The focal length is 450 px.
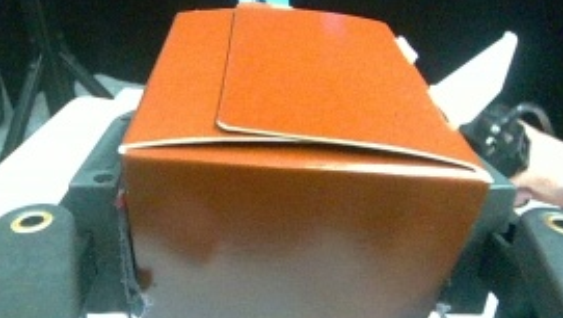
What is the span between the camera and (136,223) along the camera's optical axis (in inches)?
2.77

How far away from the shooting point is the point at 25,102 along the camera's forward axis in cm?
140.4

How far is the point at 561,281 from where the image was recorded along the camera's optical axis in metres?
0.066

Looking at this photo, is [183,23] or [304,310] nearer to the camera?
[304,310]

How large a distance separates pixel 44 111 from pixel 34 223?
1.817 metres

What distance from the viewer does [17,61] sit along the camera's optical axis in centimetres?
138.6

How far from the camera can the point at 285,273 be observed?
78 mm

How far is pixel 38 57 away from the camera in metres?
1.396

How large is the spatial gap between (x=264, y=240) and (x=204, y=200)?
1.2 centimetres

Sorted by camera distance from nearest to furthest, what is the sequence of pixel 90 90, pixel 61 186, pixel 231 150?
pixel 231 150 < pixel 61 186 < pixel 90 90

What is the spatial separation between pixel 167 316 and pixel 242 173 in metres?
0.035

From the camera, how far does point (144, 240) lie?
0.238ft

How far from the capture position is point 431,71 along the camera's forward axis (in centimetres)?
123.9

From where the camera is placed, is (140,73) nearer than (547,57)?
No

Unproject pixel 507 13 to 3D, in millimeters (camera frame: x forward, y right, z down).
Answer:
(1116, 534, -348)

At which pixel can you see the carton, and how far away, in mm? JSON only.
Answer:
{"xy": [298, 229], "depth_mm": 73}

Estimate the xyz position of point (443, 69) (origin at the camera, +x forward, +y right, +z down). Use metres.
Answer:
(1.230, 0.422, -0.238)
